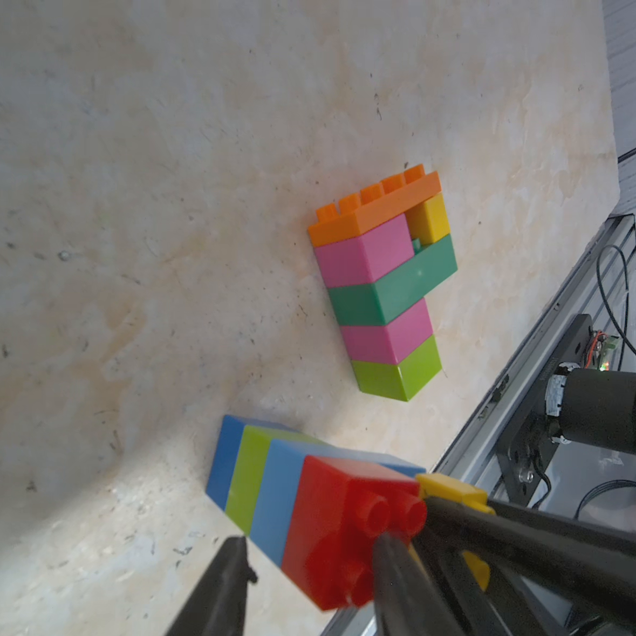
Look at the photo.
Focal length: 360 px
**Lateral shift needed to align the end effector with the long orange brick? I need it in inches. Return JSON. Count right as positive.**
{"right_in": 1.0}

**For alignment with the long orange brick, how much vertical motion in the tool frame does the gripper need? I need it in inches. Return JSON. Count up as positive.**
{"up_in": 2.6}

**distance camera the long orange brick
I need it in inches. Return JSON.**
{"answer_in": 5.6}

